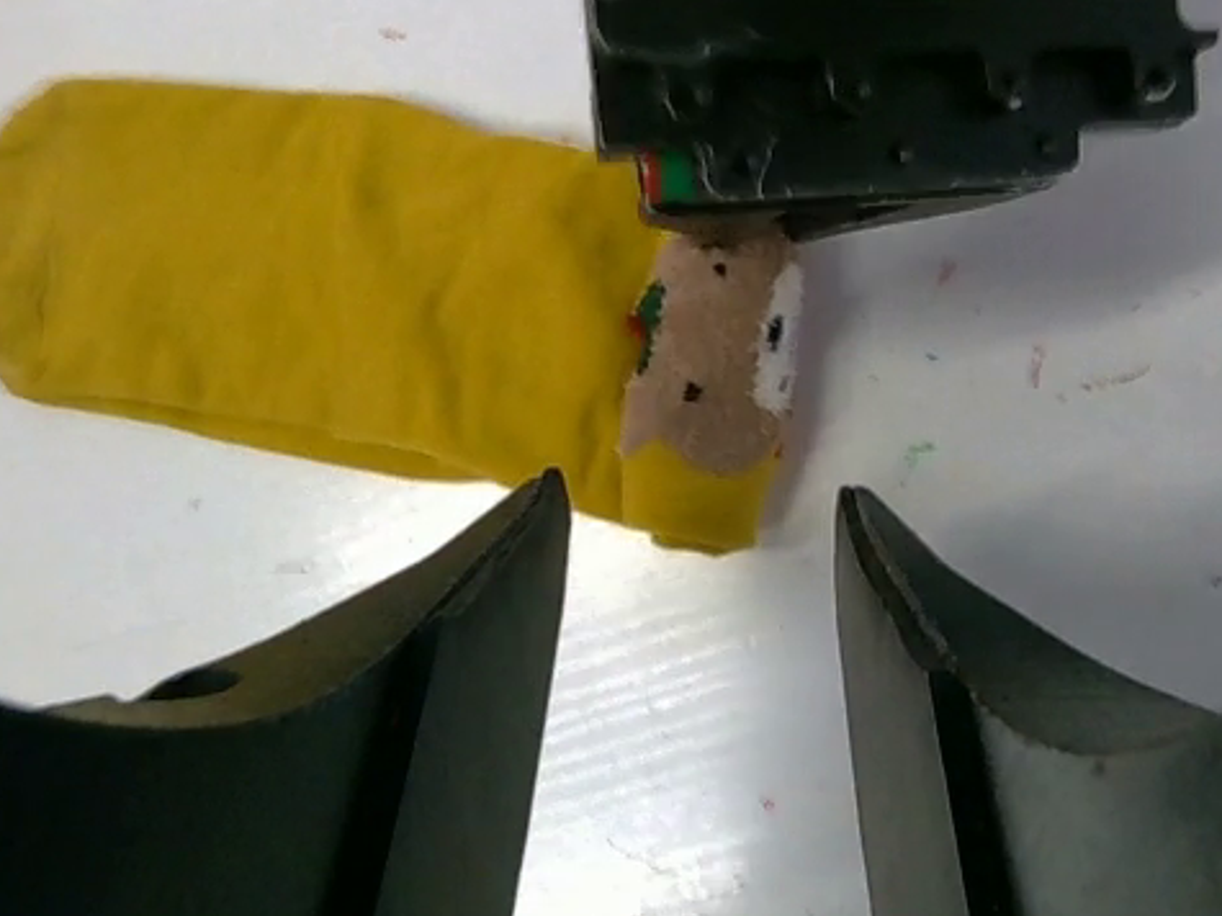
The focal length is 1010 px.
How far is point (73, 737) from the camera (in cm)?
4.2
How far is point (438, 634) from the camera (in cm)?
8.8
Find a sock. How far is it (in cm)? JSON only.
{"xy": [364, 281], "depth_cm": 23.4}
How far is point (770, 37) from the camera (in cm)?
11.6
